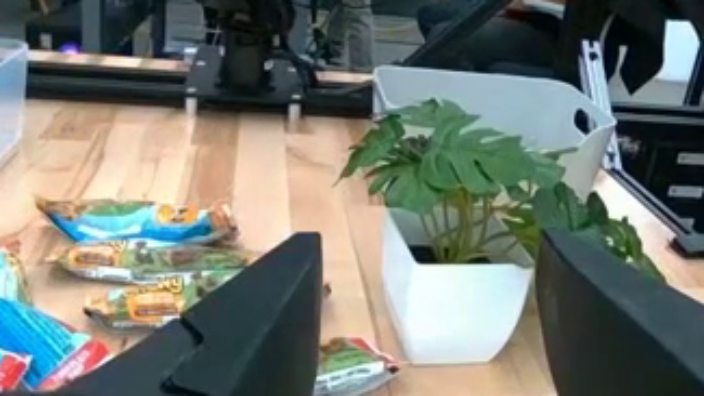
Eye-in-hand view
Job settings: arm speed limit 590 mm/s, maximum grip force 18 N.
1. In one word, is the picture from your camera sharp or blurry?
Blurry
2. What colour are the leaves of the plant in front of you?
The plant's leaves are green.
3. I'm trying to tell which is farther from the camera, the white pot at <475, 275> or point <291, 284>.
the white pot at <475, 275>
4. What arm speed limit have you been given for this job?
590 mm/s
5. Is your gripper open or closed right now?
It is open.
